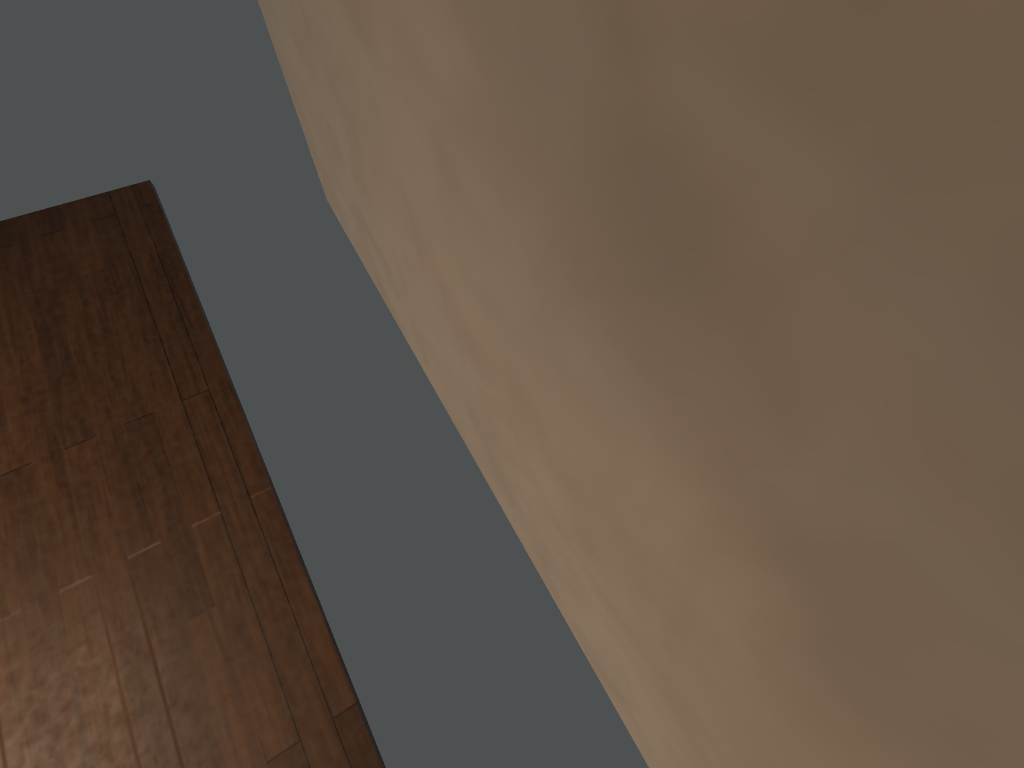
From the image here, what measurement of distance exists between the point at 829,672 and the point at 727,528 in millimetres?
193

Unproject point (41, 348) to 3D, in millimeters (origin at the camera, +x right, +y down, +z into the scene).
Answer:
(-2403, -181, 2307)

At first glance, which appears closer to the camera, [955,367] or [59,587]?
[955,367]

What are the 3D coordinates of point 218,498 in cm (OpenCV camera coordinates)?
(-136.2, 53.1, 209.6)

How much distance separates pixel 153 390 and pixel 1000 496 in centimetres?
290.5

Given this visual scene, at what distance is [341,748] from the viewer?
176.5 cm

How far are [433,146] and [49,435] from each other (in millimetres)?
2476

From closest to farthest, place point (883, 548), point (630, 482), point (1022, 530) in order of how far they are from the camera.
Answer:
point (1022, 530) < point (883, 548) < point (630, 482)

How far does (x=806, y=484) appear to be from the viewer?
45.0 cm

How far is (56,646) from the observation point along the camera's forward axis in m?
1.808

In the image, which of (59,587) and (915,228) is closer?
(915,228)

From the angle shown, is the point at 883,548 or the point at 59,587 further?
the point at 59,587

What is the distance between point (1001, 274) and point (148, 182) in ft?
12.455

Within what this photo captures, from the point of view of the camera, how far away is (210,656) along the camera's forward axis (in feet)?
6.052

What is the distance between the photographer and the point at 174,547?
199.5 centimetres

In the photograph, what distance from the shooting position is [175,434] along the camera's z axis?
7.205ft

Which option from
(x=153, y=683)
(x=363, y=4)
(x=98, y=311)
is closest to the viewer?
(x=363, y=4)

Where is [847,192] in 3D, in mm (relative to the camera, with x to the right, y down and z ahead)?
(227, -129, 305)

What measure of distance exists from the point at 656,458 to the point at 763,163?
0.442 meters

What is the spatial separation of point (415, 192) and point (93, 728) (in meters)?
2.313

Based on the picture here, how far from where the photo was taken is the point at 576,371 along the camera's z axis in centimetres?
79.6

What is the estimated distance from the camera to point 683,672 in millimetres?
995

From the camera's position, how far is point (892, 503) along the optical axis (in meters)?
0.377
